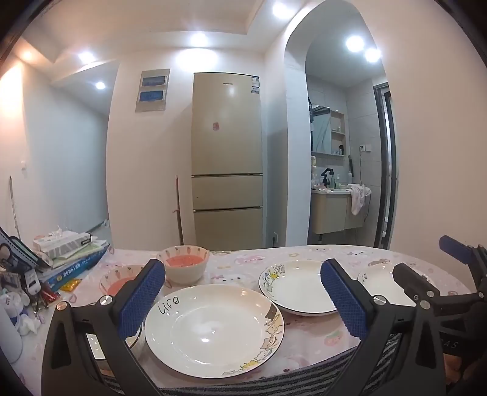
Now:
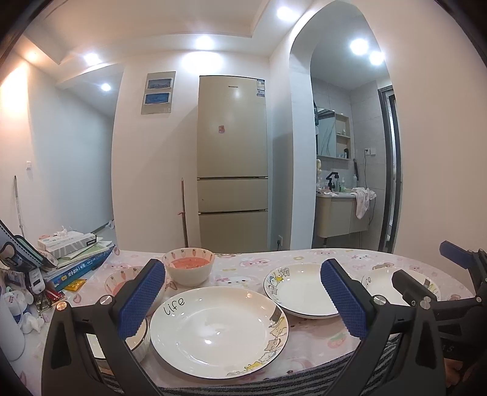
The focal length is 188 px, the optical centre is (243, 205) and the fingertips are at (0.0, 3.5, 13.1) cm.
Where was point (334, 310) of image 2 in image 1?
[330, 307]
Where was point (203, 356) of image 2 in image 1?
[198, 355]
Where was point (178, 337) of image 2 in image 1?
[173, 336]
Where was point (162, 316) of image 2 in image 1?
[157, 315]
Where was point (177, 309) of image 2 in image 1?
[172, 308]
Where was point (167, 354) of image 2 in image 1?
[163, 354]
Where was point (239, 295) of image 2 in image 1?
[234, 293]
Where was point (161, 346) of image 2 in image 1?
[156, 345]
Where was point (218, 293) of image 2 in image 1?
[212, 291]
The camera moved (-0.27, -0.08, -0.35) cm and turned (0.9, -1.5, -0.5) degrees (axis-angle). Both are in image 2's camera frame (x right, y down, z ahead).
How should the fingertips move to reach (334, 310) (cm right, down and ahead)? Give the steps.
In image 1: (330, 307)
Lens distortion: too large to triangulate
Depth by eye ≈ 26.8 cm
Right of the camera ≈ 16.2 cm
Down from the camera ≈ 18.7 cm
From the fingertips = (right, down, depth) - fingertips = (16.2, 18.7, 26.8) - (0.0, 3.5, 13.1) = (16.2, 15.2, 13.7) cm
If I closed now, would that point be between the fingertips? no
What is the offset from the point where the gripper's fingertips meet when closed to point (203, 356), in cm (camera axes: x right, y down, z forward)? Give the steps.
In image 1: (198, 355)
Lens distortion: too large to triangulate
Depth by eye ≈ 18.9 cm
Right of the camera ≈ -5.4 cm
Down from the camera ≈ 20.5 cm
From the fingertips = (right, down, depth) - fingertips = (-5.4, 20.5, 18.9) - (0.0, 3.5, 13.1) = (-5.4, 17.0, 5.8) cm
If I closed now, would that point be between the fingertips? no
